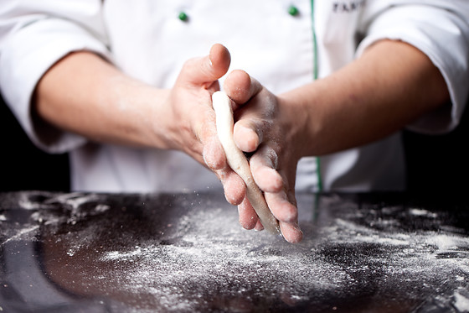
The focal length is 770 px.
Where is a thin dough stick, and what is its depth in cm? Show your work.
Location: (240, 160)
Endpoints: (213, 93), (272, 232)
Apparent size = sqrt((272 - 213)**2 + (232 - 93)**2) = 151 px
Physical size ~ 12.0 cm
Distance from the camera = focal length * physical size / apparent size = 770 * 12.0 / 151 = 61.2 cm
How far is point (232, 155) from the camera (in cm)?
60.3
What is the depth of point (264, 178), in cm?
57.6
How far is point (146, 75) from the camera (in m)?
0.884
